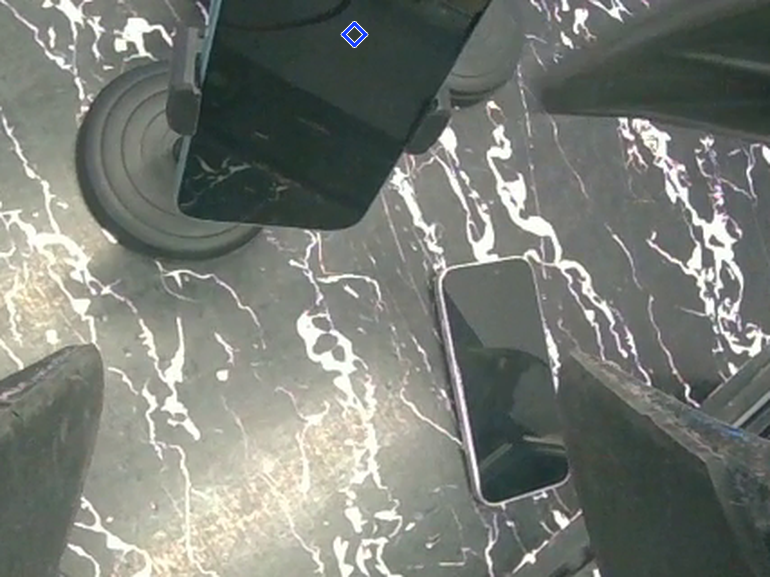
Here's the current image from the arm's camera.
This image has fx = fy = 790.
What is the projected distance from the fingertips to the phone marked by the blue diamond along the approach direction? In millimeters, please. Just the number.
104

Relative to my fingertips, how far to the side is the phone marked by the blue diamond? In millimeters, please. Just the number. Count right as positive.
+6

